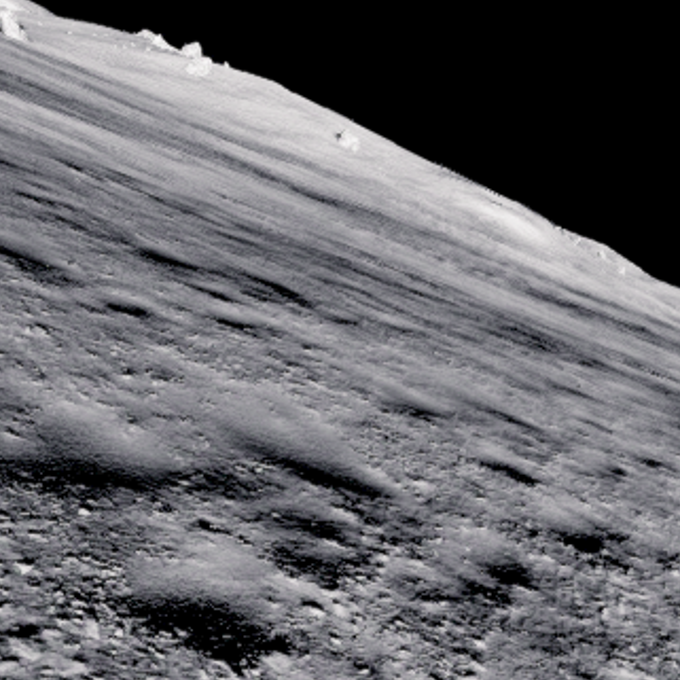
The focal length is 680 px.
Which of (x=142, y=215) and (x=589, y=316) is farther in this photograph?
(x=589, y=316)

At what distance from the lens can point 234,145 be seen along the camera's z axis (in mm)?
53475

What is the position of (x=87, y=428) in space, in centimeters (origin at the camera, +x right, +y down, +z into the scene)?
(-148, 49, 424)

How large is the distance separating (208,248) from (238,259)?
0.51 meters

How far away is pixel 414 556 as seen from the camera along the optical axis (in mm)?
4391

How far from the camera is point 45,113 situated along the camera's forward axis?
21.7 m

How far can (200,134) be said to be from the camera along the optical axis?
163 feet

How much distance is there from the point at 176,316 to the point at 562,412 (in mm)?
5918

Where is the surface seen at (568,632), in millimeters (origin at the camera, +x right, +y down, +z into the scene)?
(1370, 1691, 4266)

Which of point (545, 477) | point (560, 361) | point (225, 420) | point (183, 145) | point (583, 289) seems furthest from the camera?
point (583, 289)

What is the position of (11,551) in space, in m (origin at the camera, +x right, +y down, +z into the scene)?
(-1.34, 0.83, 3.03)

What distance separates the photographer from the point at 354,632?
3.46 meters

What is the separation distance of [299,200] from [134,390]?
25.7 m

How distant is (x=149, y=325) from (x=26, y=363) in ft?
5.90

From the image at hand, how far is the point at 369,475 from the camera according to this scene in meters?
5.25

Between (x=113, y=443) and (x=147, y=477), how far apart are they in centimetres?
36

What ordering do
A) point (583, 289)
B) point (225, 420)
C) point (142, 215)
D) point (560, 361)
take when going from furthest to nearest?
point (583, 289)
point (560, 361)
point (142, 215)
point (225, 420)

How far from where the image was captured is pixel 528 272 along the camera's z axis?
2157 inches

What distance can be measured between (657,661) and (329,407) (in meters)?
3.11

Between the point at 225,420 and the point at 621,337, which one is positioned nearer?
the point at 225,420

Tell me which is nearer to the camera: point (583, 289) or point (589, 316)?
point (589, 316)

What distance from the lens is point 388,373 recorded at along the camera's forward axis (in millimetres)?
8229

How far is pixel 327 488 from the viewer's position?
4786mm
